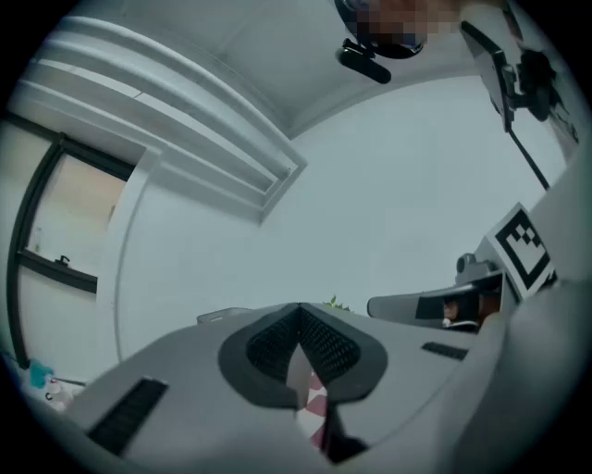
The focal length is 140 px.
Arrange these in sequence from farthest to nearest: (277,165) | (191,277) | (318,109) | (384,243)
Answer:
(318,109)
(277,165)
(191,277)
(384,243)

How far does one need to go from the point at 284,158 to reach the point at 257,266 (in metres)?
1.045

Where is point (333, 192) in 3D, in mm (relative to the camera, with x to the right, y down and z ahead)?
(228, -278, 840)

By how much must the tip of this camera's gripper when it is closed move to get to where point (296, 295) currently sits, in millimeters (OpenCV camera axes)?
(-12, 301, 682)

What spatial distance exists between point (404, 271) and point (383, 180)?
1.590ft

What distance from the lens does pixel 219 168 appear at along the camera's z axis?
979mm

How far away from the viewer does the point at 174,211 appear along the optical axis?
0.678 metres

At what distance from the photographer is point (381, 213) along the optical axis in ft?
2.062

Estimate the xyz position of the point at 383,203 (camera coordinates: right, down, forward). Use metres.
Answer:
(0.439, -0.168, 0.634)

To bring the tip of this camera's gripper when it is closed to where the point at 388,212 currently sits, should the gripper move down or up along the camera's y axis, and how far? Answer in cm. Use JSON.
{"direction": "up", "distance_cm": 17.0}

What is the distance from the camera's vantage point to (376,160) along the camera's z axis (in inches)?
27.74

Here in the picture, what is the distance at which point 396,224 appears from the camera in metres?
0.572

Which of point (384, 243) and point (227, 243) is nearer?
point (384, 243)

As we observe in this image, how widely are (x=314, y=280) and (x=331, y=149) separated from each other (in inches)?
36.97

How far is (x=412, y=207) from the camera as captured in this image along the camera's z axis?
540 mm

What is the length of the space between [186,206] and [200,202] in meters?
0.104

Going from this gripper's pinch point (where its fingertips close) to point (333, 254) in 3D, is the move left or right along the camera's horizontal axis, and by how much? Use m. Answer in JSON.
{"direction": "right", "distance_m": 0.187}

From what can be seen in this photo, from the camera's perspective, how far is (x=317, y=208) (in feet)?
2.884

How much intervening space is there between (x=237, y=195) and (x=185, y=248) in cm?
59.2

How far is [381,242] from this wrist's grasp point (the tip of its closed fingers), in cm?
62.3

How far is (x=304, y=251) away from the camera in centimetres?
84.7

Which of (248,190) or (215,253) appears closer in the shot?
(215,253)

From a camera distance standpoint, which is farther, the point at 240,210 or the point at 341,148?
the point at 240,210

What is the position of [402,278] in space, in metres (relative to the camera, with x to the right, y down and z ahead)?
(0.449, 0.178, 0.497)

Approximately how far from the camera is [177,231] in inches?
26.79

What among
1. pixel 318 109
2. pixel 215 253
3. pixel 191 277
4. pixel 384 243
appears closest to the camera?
pixel 384 243

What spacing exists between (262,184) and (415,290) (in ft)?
4.597
